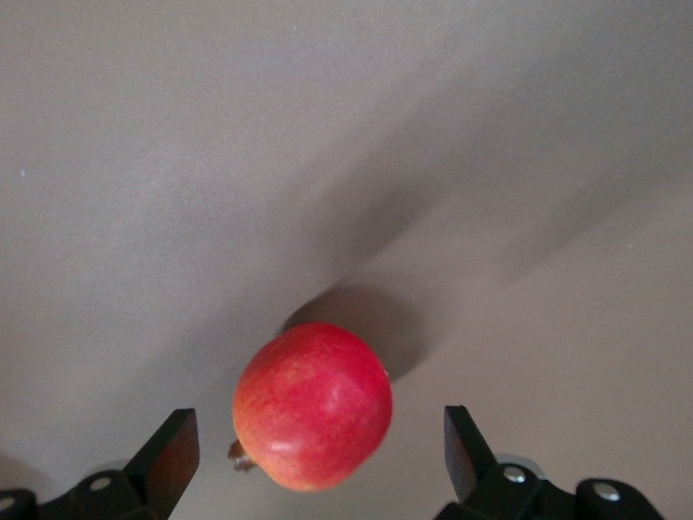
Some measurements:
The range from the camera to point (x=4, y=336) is 24.0 cm.
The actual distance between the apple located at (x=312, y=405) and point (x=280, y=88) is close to 14.2 cm.
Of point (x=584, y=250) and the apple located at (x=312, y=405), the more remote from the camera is point (x=584, y=250).
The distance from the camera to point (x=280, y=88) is 19.1 cm.
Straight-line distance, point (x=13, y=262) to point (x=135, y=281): 6.5 cm.
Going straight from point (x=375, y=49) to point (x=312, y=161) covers 5.7 cm.
